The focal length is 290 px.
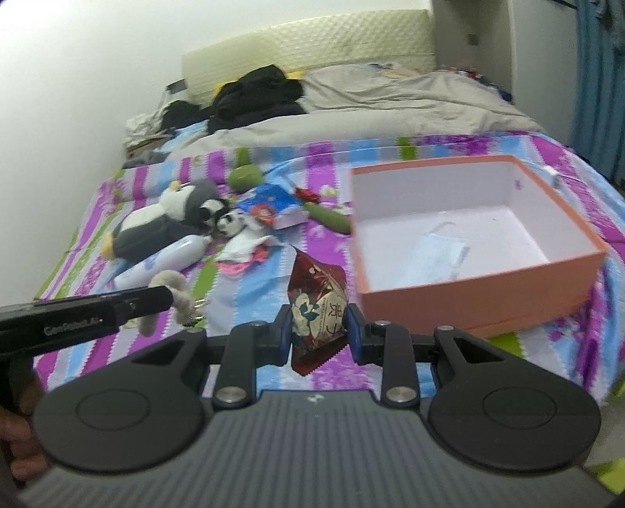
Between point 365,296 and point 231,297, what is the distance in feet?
0.89

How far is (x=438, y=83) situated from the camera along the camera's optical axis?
1.08 metres

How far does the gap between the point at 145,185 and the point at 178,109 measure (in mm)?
1211

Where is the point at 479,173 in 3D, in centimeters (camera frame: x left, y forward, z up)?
(-31.9, 49.5, 13.3)

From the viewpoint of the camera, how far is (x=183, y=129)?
5.316 ft

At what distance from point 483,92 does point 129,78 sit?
232.0 cm

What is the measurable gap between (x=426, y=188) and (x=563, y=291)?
0.33 metres

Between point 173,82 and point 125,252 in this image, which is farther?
point 173,82

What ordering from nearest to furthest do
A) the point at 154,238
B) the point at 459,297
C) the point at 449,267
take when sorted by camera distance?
1. the point at 459,297
2. the point at 449,267
3. the point at 154,238

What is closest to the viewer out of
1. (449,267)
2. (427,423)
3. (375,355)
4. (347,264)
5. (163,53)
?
(427,423)

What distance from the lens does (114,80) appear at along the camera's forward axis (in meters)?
1.43

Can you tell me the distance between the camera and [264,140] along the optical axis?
0.84 m

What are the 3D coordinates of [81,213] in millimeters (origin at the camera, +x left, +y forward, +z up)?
(1322, 1225, 156)

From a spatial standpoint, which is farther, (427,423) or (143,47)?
(143,47)

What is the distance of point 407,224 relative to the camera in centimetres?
54.1

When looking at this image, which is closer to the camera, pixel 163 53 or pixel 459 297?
pixel 459 297

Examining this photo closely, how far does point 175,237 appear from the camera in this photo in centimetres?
60.8

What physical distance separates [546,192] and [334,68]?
1.08 m

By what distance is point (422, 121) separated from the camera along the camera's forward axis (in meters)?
0.80

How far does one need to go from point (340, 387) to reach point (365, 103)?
1.02m

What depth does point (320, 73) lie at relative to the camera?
1.14 meters

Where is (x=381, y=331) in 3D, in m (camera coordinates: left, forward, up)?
(-0.023, 0.098, -0.032)

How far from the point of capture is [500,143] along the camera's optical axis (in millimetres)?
689
